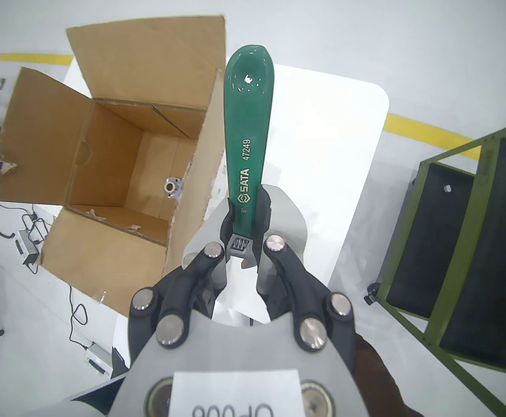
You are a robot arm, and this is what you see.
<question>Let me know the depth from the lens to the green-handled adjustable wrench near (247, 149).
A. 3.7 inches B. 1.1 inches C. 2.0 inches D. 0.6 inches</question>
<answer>A.</answer>
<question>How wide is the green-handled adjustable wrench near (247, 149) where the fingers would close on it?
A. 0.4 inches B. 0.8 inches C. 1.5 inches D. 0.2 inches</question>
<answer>B.</answer>
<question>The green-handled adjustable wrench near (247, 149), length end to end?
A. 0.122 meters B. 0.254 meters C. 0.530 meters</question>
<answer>A.</answer>
